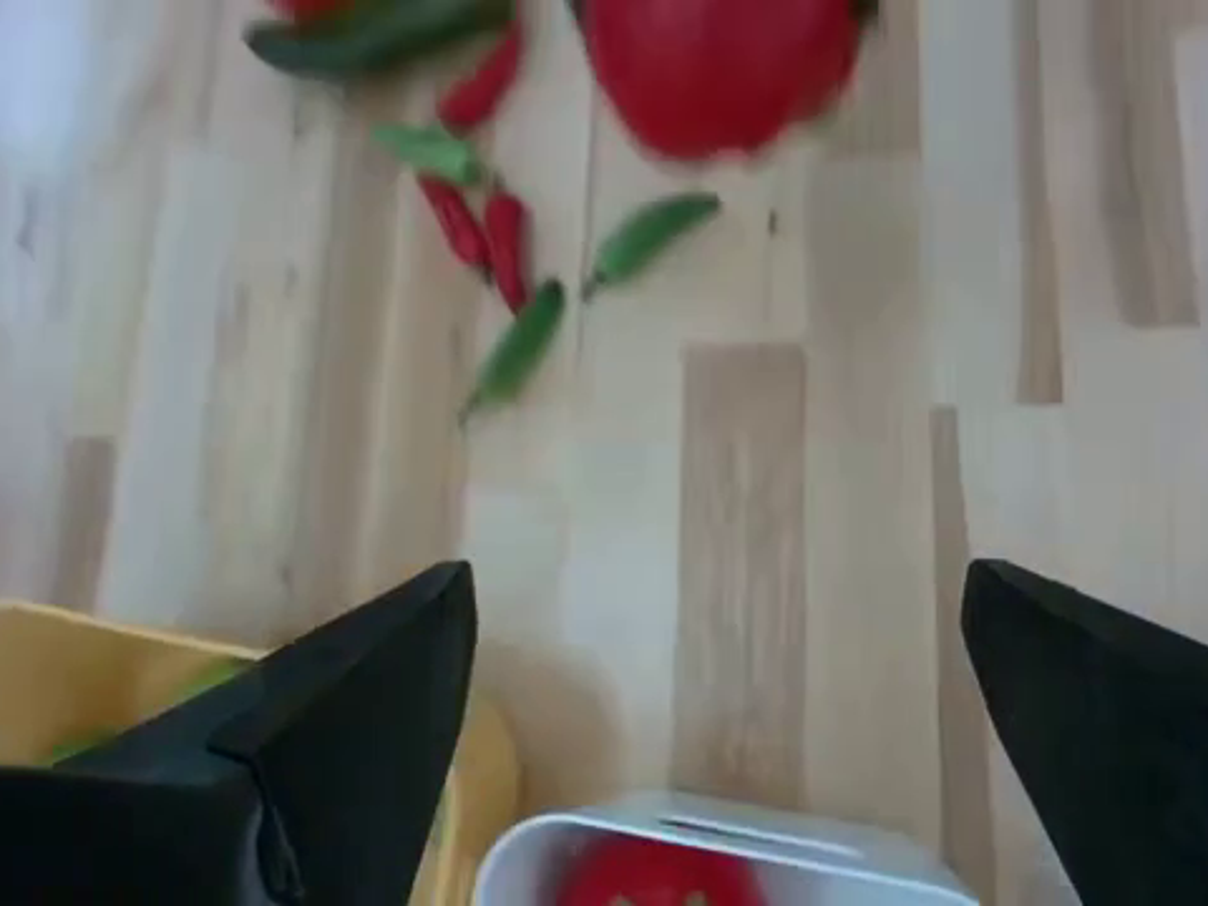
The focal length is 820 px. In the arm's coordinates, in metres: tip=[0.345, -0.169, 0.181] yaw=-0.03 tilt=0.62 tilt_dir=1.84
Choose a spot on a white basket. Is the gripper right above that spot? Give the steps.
White basket: pixel (829, 864)
Going straight down, the gripper lands at: (786, 641)
Error right in the picture ≈ 0.012 m
Error up in the picture ≈ -0.056 m
Picture right, in the arm's axes = (cos(yaw), sin(yaw)) = (cos(-0.03), sin(-0.03)) = (1.000, -0.030)
Picture up, in the arm's axes = (-sin(yaw), cos(yaw)) = (0.030, 1.000)
Move = error right × picture right + error up × picture up = 0.012 × (1.000, -0.030) + (-0.056) × (0.030, 1.000) = (0.010, -0.056) m
New position = tip + move = (0.345, -0.169) + (0.010, -0.056) = (0.355, -0.225) m
Length of the move = √(0.010² + (-0.056)²) = 0.057 m
Lined up (within 0.02 m)? 0.057 ≥ 0.02, so no
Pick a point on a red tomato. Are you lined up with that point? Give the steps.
Red tomato: pixel (627, 872)
Going straight down, the gripper lands at: (786, 641)
Error right in the picture ≈ -0.048 m
Error up in the picture ≈ -0.068 m
Picture right, in the arm's axes = (cos(yaw), sin(yaw)) = (cos(-0.03), sin(-0.03)) = (1.000, -0.030)
Picture up, in the arm's axes = (-sin(yaw), cos(yaw)) = (0.030, 1.000)
Move = error right × picture right + error up × picture up = -0.048 × (1.000, -0.030) + (-0.068) × (0.030, 1.000) = (-0.050, -0.067) m
New position = tip + move = (0.345, -0.169) + (-0.050, -0.067) = (0.295, -0.236) m
Length of the move = √((-0.050)² + (-0.067)²) = 0.084 m
Lined up (within 0.02 m)? 0.084 ≥ 0.02, so no
